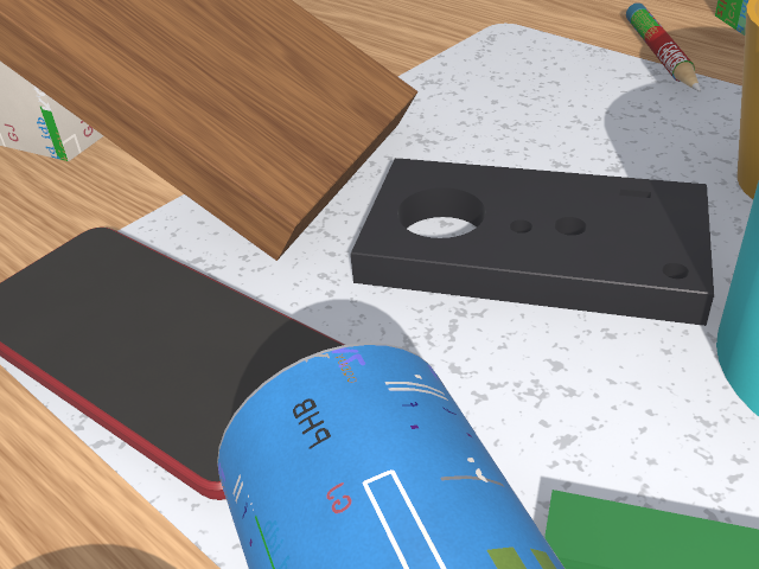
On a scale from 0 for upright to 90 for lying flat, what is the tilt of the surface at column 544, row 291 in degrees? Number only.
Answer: 0
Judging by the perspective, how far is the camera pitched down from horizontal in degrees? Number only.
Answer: 40
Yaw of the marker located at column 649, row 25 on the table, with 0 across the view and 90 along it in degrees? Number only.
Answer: 86
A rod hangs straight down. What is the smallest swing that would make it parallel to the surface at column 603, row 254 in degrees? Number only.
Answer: 90
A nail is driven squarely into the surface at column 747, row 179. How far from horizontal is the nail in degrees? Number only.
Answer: 9
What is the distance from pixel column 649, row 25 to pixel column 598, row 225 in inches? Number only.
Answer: 8.3
